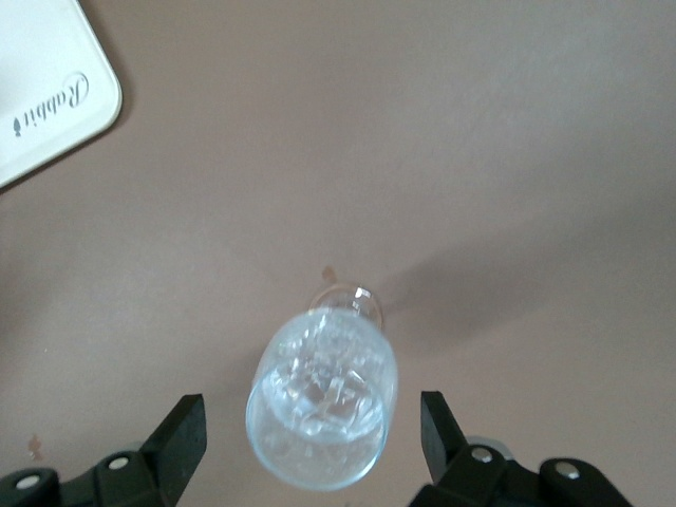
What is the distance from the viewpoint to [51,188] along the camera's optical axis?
390 mm

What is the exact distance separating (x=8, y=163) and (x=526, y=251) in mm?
481

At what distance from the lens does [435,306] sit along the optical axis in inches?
14.54

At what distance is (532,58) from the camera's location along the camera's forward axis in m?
0.346

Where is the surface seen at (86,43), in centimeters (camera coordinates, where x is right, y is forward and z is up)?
(-22.9, 36.4, 19.0)

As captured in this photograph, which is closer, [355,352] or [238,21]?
[355,352]

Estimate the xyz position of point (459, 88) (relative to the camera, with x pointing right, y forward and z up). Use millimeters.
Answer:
(104, 353, 145)

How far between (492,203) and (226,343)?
0.276 m

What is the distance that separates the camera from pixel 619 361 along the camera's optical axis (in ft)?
1.180

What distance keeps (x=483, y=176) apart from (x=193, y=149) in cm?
26.2

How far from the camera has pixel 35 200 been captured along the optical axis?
39.2 centimetres

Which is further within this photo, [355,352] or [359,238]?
[359,238]

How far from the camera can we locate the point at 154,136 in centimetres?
37.7

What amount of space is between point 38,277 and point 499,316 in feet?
1.451

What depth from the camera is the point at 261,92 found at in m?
0.366

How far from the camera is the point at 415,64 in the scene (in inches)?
13.96
